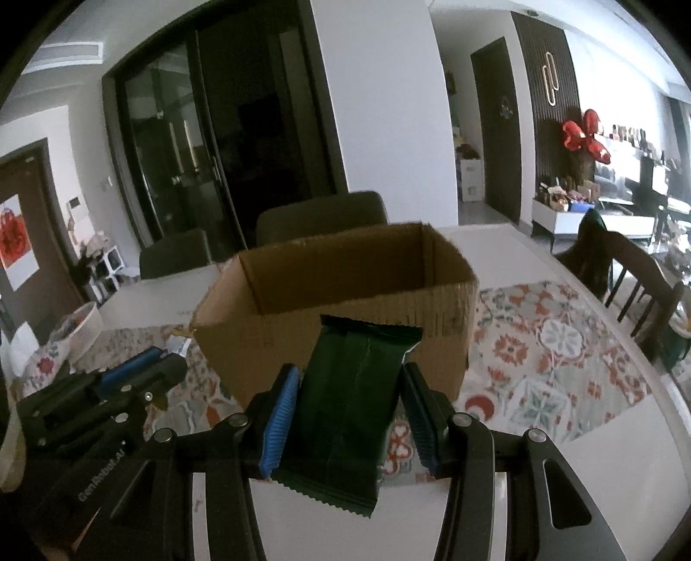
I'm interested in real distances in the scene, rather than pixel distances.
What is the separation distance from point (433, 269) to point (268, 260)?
7.56 inches

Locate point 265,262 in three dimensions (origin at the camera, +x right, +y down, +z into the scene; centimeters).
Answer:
(-10.1, -4.2, 30.9)

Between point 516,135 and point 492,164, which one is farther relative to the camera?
point 492,164

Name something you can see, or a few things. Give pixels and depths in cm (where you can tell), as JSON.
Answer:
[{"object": "white basket", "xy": [84, 328]}, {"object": "dark green packet", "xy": [350, 410], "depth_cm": 10.7}]

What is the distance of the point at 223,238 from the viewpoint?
5.256 feet

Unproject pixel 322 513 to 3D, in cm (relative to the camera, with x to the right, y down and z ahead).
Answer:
(-2.4, 19.3, 17.9)

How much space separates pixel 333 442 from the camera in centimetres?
9.8

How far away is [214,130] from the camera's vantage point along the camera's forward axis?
1213mm

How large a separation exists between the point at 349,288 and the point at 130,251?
207.9cm

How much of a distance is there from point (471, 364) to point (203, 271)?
738 millimetres

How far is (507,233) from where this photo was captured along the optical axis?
57.2 cm

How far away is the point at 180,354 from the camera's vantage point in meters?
0.137

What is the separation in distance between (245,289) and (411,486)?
0.284m

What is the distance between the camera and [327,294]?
0.337 meters

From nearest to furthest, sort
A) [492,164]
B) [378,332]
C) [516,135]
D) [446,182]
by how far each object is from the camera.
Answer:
[378,332], [446,182], [516,135], [492,164]

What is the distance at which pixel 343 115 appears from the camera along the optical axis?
1090 millimetres

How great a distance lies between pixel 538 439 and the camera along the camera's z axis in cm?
5.8

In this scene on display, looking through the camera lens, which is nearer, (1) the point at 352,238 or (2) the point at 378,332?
(2) the point at 378,332
